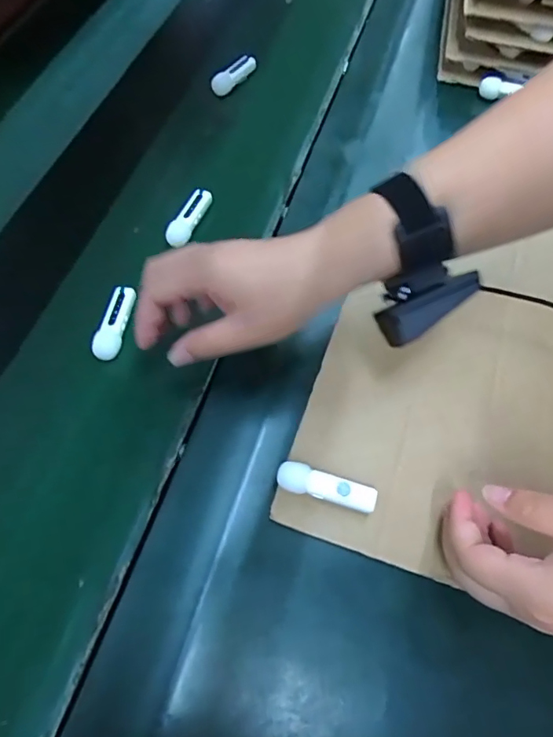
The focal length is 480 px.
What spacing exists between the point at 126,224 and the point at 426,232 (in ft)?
0.945

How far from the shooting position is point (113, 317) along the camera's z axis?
38.3cm

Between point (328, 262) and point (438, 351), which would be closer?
point (328, 262)

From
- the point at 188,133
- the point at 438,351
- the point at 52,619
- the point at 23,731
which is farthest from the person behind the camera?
the point at 188,133

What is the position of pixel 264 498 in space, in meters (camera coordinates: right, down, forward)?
(-0.008, 0.089, 0.321)

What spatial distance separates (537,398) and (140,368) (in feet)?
1.008

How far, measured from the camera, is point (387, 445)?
336 mm

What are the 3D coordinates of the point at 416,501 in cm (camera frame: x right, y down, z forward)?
(9.5, 9.0, 31.5)

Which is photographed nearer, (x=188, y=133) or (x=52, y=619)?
(x=52, y=619)

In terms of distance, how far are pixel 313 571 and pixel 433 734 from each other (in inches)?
4.38

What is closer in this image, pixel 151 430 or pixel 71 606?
pixel 71 606

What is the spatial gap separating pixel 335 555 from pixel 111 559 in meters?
0.147

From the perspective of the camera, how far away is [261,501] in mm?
320

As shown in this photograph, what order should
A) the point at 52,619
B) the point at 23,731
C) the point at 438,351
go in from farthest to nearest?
the point at 438,351, the point at 52,619, the point at 23,731

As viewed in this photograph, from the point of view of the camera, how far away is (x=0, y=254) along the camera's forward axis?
427 mm

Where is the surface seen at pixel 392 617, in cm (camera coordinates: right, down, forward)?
(7.3, 15.6, 29.0)

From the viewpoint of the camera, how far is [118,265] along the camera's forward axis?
1.404 ft

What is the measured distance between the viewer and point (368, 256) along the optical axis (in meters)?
0.282

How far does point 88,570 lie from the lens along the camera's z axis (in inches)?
12.07

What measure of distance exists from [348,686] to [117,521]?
179mm

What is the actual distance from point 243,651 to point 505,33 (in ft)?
2.021

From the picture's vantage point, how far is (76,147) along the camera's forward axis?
51.4 cm

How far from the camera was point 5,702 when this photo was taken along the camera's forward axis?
10.75 inches
